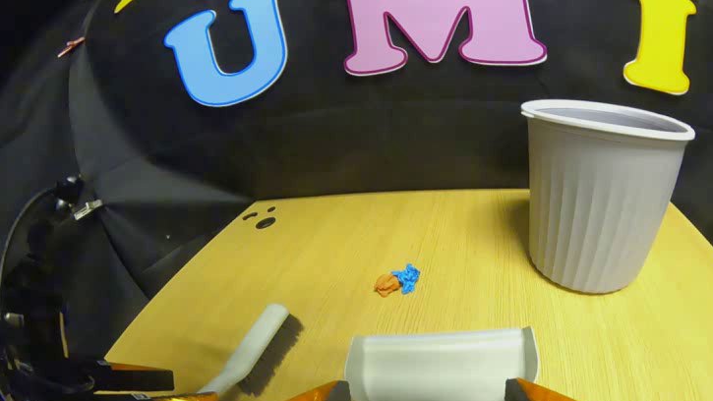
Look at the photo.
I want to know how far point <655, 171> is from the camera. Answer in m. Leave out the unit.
0.221
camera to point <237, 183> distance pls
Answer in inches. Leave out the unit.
32.9
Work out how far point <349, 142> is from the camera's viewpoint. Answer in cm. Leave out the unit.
69.7
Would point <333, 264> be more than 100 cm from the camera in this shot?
No.
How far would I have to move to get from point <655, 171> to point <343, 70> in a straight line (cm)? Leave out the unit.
57.9
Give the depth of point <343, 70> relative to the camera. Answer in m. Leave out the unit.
0.609
